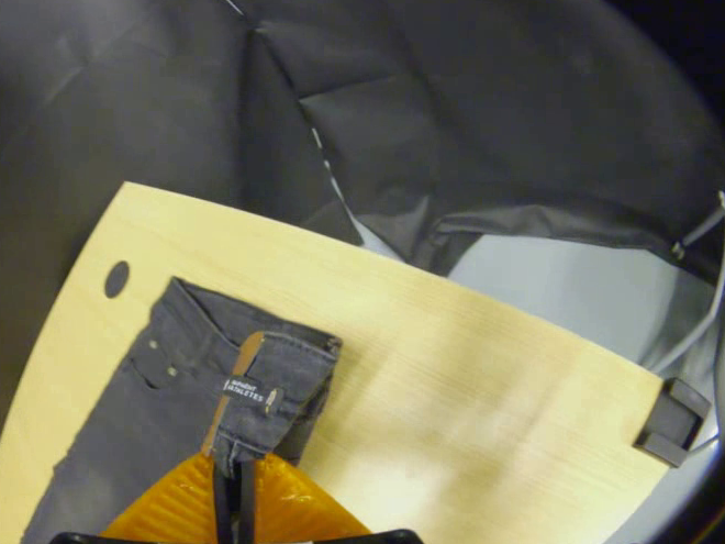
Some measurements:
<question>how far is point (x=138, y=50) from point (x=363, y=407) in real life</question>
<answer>about 53.0 cm</answer>
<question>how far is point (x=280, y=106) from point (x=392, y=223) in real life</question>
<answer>about 45.8 cm</answer>
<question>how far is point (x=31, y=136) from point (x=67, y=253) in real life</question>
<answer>about 21.5 cm</answer>
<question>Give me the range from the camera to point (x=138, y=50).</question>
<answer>about 30.9 cm</answer>
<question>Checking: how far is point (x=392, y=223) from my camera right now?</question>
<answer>about 92.8 cm</answer>
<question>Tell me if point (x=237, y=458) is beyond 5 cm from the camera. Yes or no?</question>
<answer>yes</answer>
